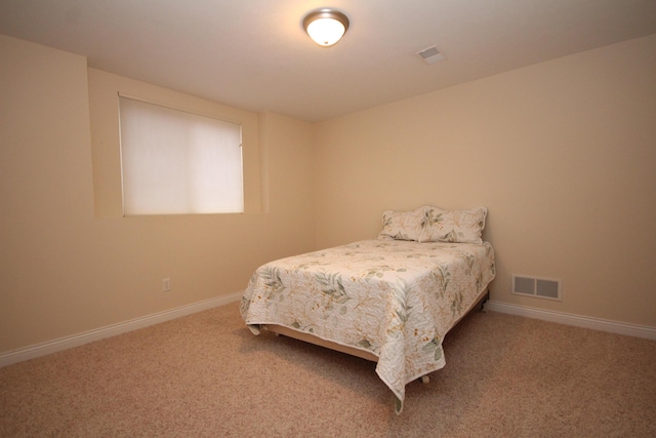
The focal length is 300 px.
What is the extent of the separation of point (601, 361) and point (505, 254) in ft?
3.63

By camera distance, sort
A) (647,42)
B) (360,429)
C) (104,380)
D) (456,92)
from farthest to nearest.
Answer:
(456,92) → (647,42) → (104,380) → (360,429)

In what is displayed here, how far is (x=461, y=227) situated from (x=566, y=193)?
86cm

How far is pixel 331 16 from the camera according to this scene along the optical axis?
186 cm

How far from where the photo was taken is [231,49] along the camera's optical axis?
7.51ft

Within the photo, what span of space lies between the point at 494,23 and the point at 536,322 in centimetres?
239

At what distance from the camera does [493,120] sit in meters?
2.90

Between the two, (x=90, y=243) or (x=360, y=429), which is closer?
(x=360, y=429)

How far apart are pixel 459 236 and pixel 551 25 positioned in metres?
1.71

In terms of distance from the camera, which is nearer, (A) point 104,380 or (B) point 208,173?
(A) point 104,380

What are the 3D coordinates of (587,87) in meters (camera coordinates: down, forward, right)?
(-1.06, 2.46, 2.10)

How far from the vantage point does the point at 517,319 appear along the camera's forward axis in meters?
2.72

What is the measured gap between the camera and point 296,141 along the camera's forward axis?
13.6 feet

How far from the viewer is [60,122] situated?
7.44 feet

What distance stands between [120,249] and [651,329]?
4.22 meters

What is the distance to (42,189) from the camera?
2.19 metres

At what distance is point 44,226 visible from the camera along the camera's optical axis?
2205 millimetres

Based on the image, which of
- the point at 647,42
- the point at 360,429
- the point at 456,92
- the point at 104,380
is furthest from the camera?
the point at 456,92

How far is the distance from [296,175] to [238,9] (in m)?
2.40

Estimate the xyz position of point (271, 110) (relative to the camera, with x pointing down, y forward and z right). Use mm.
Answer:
(-1333, 3736, -698)

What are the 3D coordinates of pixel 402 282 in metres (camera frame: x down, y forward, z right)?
(0.34, 1.63, 0.40)

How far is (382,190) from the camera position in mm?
3707

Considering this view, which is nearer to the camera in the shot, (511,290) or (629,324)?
(629,324)
